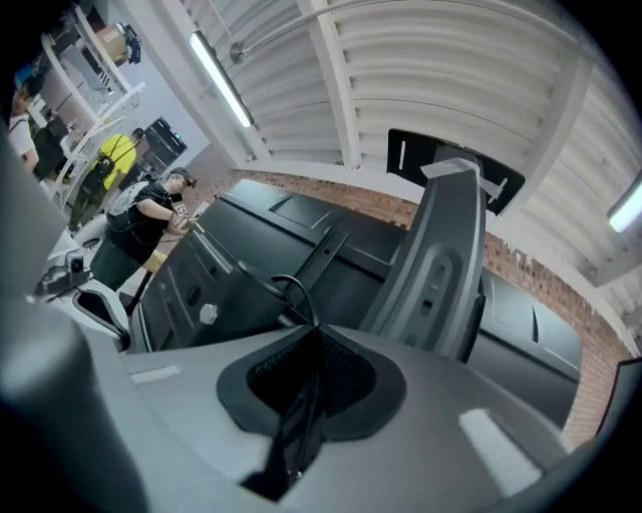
the depth at the spot at pixel (211,250), in centimeters? Return JSON.
=> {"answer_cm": 18.6}
the depth at the spot at pixel (251,243), in centimeters? Return JSON.
=> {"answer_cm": 29.1}
the depth at the spot at pixel (202,314), in centimeters? Return JSON.
=> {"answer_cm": 9.0}
the depth at the spot at pixel (381,314), in centimeters? Return JSON.
=> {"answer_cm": 9.9}
the depth at the spot at pixel (234,144), in centimeters? Return JSON.
=> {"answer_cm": 189.6}
the depth at the spot at pixel (228,182), in centimeters? Return JSON.
=> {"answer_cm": 197.6}
